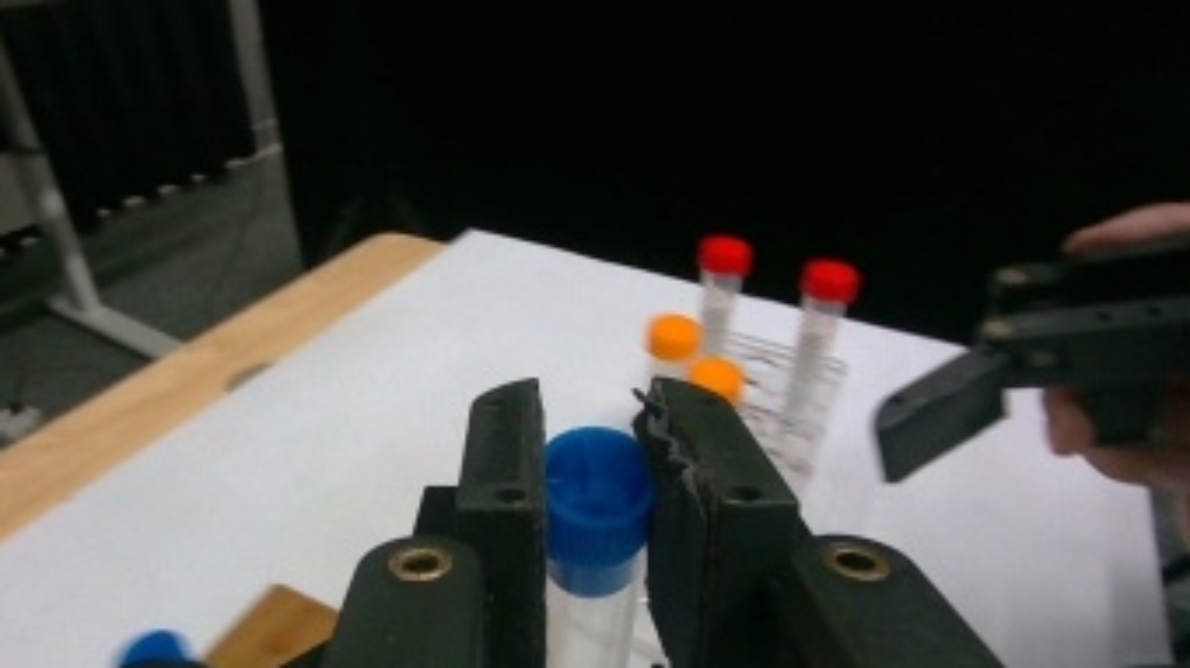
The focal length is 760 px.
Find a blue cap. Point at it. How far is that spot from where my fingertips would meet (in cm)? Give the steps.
Where the fingertips would meet: pixel (586, 471), depth ~ 11.4 cm
Blue cap: pixel (586, 564), depth ~ 9.3 cm
Ahead = object depth - fingertip depth = 9.3 - 11.4 = -2.1 cm
Right of the fingertips ~ -0.2 cm
Down from the fingertips ~ 1.0 cm
Total distance = sqrt(ahead**2 + right**2 + down**2) = sqrt((-2.1)**2 + (-0.2)**2 + 1.0**2) = 2.3 cm
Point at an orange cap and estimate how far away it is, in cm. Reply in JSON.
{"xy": [673, 340], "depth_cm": 30.4}
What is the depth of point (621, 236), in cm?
113.2
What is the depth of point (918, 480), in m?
0.413
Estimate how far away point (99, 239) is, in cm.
211.3
